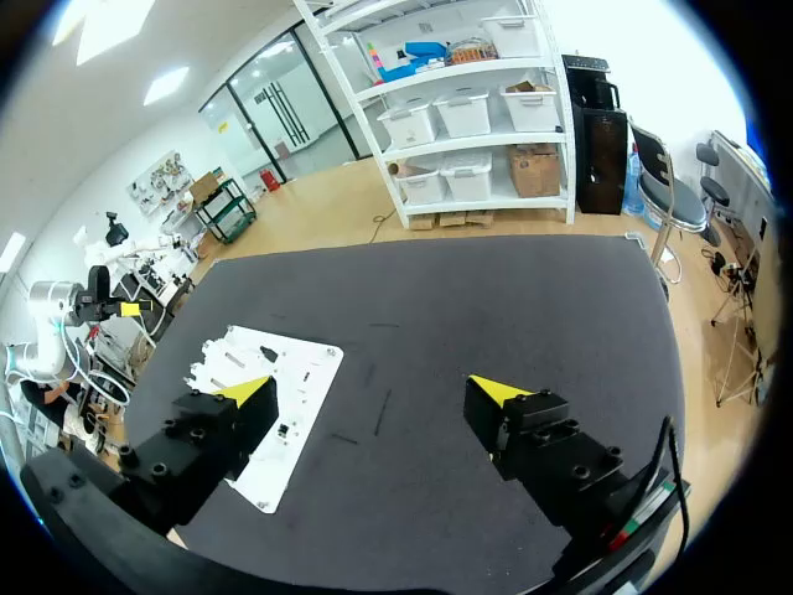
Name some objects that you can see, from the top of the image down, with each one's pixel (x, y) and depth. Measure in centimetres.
white plastic bin: [529, 110], 86.9 cm
white plastic bin: [464, 112], 102.6 cm
white plastic bin: [408, 124], 116.9 cm
brown cardboard box: [535, 167], 109.6 cm
white plastic bin: [467, 174], 127.0 cm
white plastic bin: [420, 180], 141.8 cm
red fire extinguisher: [269, 180], 334.2 cm
brown cardboard box: [207, 184], 249.6 cm
brown cardboard box: [446, 218], 156.9 cm
brown cardboard box: [485, 218], 142.3 cm
brown cardboard box: [423, 222], 163.9 cm
white plastic board: [304, 372], 35.0 cm

